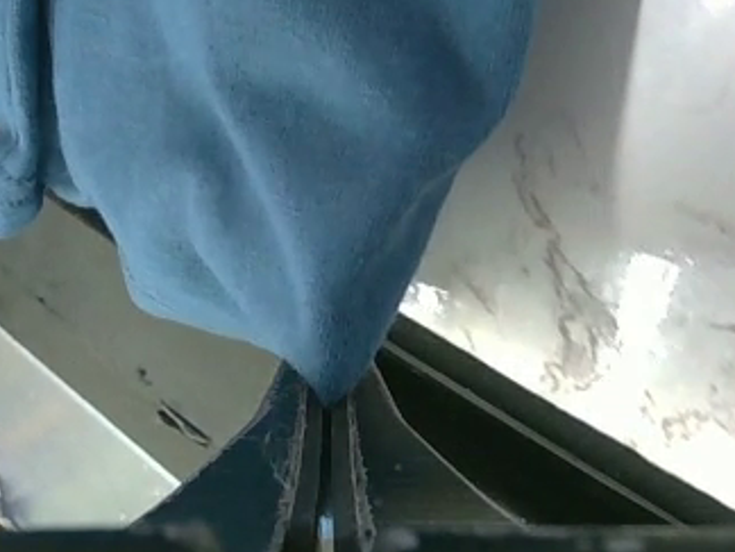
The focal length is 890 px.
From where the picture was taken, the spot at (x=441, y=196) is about 13.1 centimetres away.
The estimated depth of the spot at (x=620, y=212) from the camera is 12.4 centimetres.
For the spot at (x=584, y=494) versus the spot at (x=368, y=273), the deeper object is the spot at (x=584, y=494).
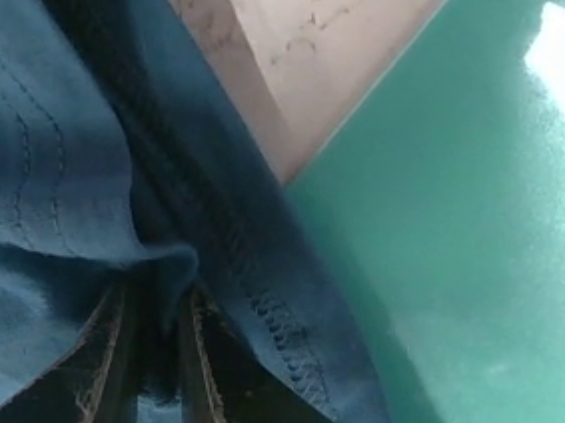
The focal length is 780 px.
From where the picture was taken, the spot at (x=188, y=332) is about 12.2 centimetres away.
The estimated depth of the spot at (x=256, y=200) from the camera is 13.4 centimetres.
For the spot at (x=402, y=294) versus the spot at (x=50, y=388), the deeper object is the spot at (x=402, y=294).
